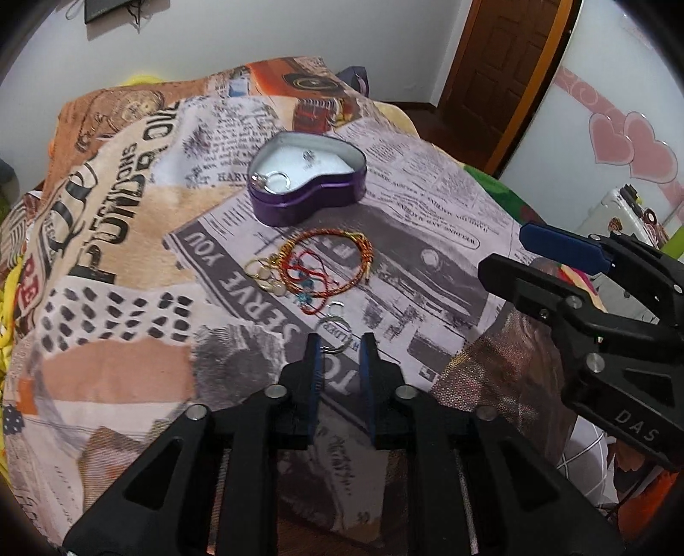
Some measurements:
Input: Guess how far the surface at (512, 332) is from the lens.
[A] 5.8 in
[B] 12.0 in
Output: A
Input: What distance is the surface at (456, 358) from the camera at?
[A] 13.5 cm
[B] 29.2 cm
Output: A
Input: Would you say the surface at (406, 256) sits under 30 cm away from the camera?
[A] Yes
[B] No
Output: A
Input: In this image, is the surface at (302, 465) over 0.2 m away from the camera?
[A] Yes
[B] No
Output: B
